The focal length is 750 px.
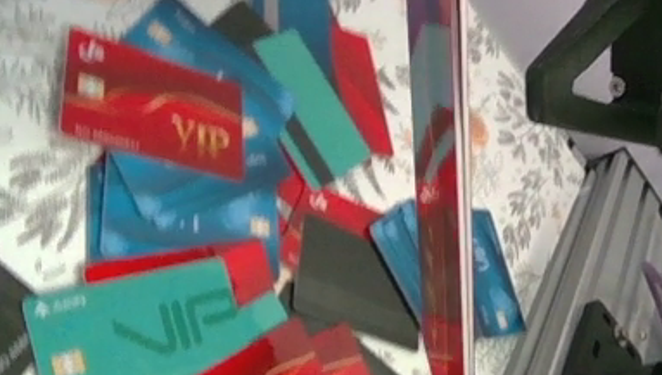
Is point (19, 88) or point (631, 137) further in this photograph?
point (19, 88)

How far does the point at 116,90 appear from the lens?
342 mm

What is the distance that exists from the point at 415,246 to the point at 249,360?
13.4 centimetres

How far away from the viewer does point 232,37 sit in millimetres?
405

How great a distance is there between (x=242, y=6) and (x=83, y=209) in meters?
0.157

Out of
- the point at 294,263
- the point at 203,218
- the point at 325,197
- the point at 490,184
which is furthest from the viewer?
the point at 490,184

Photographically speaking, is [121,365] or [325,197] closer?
[121,365]

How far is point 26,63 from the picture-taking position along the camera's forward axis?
1.071ft

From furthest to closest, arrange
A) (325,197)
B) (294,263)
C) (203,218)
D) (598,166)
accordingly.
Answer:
(598,166) > (325,197) > (294,263) > (203,218)

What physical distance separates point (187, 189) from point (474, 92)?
0.906ft

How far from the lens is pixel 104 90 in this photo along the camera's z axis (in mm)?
338

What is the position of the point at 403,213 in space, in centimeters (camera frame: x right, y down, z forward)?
(4.3, 1.5, 43.8)

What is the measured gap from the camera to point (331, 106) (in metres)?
0.431

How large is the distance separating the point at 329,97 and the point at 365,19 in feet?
0.285

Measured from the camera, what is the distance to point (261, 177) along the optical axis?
378 millimetres

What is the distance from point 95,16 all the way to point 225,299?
0.141 meters

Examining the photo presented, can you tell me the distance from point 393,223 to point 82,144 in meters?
0.174

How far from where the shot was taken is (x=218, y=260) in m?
0.344

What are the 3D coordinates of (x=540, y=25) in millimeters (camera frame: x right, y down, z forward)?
(189, -147, 654)

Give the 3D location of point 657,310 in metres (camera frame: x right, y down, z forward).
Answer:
(0.276, 0.105, 0.600)

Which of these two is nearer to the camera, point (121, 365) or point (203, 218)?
point (121, 365)

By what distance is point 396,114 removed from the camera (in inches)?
18.73

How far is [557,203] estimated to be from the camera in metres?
0.575
